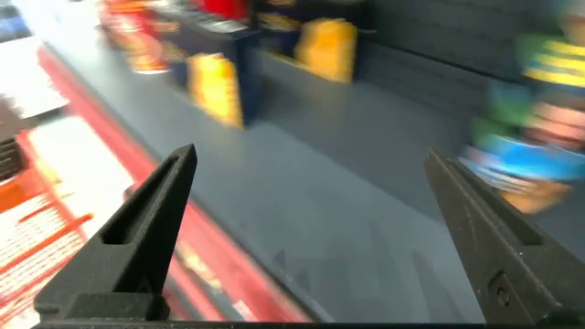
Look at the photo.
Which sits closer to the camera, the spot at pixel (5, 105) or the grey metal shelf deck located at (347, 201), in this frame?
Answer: grey metal shelf deck located at (347, 201)
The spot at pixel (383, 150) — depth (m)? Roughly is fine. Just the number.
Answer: 0.31
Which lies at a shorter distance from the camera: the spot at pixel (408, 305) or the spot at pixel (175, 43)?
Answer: spot at pixel (408, 305)
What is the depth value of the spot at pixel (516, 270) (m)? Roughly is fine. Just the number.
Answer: 0.07
